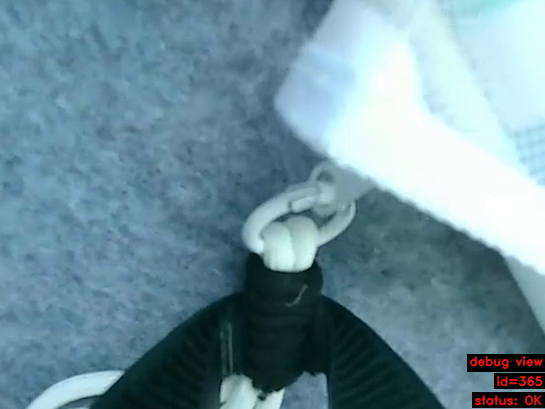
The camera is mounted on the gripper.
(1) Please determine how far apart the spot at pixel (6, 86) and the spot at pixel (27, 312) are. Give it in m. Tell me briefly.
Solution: roughly 0.056m
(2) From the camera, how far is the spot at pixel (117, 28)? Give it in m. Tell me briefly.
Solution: Around 0.107m.
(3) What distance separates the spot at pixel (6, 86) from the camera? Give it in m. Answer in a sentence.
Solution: The depth is 0.113m.
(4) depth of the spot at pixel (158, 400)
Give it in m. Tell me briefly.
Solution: 0.090m.
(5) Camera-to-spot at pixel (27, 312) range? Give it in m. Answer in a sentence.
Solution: Its depth is about 0.131m.
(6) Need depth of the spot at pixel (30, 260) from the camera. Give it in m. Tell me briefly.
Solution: 0.126m, roughly.
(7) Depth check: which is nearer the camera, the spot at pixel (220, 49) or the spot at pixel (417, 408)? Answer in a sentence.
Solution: The spot at pixel (417, 408) is nearer the lens.
